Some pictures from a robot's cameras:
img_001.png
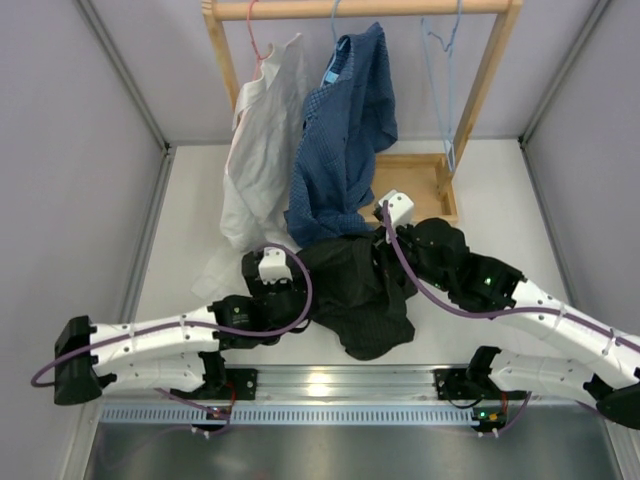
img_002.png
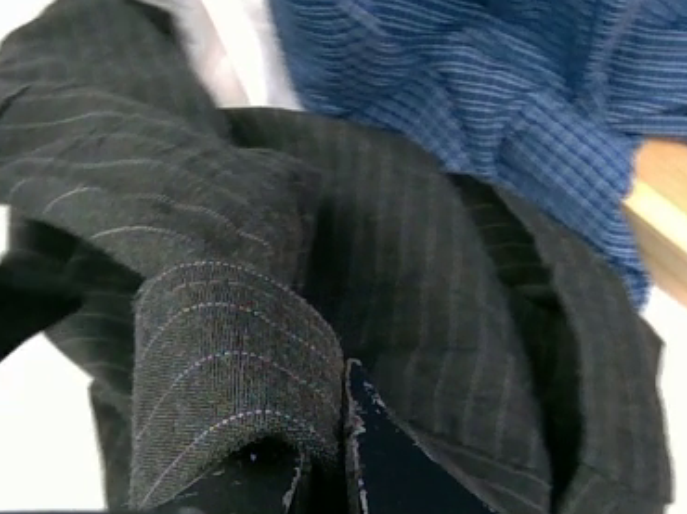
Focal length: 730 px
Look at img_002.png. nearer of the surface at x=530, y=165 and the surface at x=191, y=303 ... the surface at x=191, y=303
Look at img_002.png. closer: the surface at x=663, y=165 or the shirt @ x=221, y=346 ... the shirt @ x=221, y=346
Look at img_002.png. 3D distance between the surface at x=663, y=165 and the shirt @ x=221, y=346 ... 39.3 cm
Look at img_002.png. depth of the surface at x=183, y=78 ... 38.4 cm
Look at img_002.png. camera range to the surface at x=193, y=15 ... 42.4 cm
